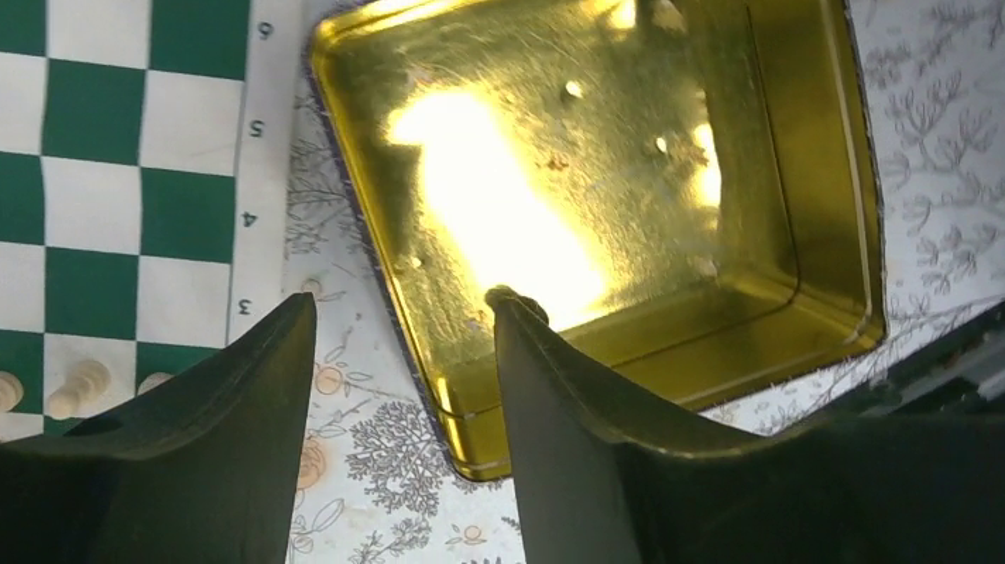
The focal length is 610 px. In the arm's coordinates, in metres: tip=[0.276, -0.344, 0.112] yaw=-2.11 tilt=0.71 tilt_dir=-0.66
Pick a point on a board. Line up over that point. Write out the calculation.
Board: pixel (58, 52)
Where the gripper would land: (386, 235)
Error right in the picture ≈ -0.123 m
Error up in the picture ≈ 0.072 m
Picture right, in the arm's axes = (cos(yaw), sin(yaw)) = (cos(-2.11), sin(-2.11)) = (-0.513, -0.858)
Picture up, in the arm's axes = (-sin(yaw), cos(yaw)) = (0.858, -0.513)
Move = error right × picture right + error up × picture up = -0.123 × (-0.513, -0.858) + 0.072 × (0.858, -0.513) = (0.125, 0.069) m
Target = tip + move = (0.276, -0.344) + (0.125, 0.069) = (0.401, -0.275) m
Distance to move = √(0.125² + 0.069²) = 0.143 m
Lined up already (within 0.02 m)? 0.143 ≥ 0.02, so no
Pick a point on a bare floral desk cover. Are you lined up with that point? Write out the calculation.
Bare floral desk cover: pixel (390, 508)
Where the gripper would land: (386, 235)
Error right in the picture ≈ 0.001 m
Error up in the picture ≈ -0.128 m
Picture right, in the arm's axes = (cos(yaw), sin(yaw)) = (cos(-2.11), sin(-2.11)) = (-0.513, -0.858)
Picture up, in the arm's axes = (-sin(yaw), cos(yaw)) = (0.858, -0.513)
Move = error right × picture right + error up × picture up = 0.001 × (-0.513, -0.858) + (-0.128) × (0.858, -0.513) = (-0.110, 0.065) m
Target = tip + move = (0.276, -0.344) + (-0.110, 0.065) = (0.166, -0.279) m
Distance to move = √((-0.110)² + 0.065²) = 0.128 m
Lined up (within 0.02 m)? 0.128 ≥ 0.02, so no
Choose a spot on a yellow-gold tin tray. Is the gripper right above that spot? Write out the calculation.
Yellow-gold tin tray: pixel (594, 102)
Where the gripper would land: (386, 235)
Error right in the picture ≈ 0.084 m
Error up in the picture ≈ 0.054 m
Picture right, in the arm's axes = (cos(yaw), sin(yaw)) = (cos(-2.11), sin(-2.11)) = (-0.513, -0.858)
Picture up, in the arm's axes = (-sin(yaw), cos(yaw)) = (0.858, -0.513)
Move = error right × picture right + error up × picture up = 0.084 × (-0.513, -0.858) + 0.054 × (0.858, -0.513) = (0.003, -0.100) m
Target = tip + move = (0.276, -0.344) + (0.003, -0.100) = (0.279, -0.444) m
Distance to move = √(0.003² + (-0.100)²) = 0.100 m
Lined up (within 0.02 m)? 0.100 ≥ 0.02, so no
